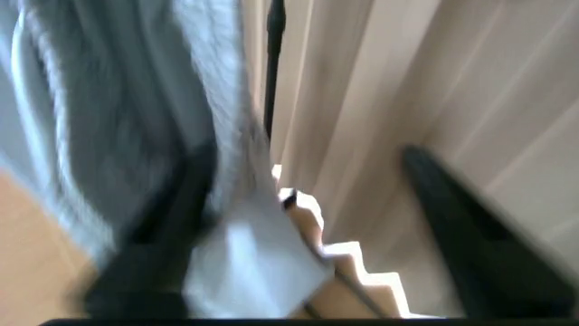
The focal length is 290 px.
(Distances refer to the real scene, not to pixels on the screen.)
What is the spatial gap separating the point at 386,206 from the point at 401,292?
38.8 cm

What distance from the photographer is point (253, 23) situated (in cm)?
81.1

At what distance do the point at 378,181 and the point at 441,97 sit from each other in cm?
29.6

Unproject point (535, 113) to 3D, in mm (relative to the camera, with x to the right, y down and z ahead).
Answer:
(397, -82, 475)

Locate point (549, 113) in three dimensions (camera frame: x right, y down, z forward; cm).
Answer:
(41.0, -8.0, 46.3)

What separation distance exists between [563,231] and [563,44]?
1.168 feet

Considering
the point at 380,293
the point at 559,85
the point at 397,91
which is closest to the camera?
the point at 559,85

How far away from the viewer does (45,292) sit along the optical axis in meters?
1.13

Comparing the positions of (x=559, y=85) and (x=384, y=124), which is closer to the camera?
(x=559, y=85)

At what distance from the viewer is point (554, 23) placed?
40.4cm

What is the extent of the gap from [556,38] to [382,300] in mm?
877

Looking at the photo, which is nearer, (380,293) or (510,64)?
(510,64)

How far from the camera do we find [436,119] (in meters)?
0.59

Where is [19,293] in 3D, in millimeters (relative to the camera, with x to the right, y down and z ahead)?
(-1022, 490, 1122)

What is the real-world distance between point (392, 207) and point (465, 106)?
36.5 cm

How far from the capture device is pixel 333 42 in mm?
642

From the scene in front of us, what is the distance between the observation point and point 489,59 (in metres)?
0.47

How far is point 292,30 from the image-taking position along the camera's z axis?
2.379ft

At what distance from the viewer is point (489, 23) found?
0.45 meters

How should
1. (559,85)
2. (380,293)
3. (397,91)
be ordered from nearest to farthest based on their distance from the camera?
1. (559,85)
2. (397,91)
3. (380,293)

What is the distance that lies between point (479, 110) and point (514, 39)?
12.6 centimetres

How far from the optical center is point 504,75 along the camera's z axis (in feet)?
1.56

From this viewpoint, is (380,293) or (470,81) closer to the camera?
(470,81)
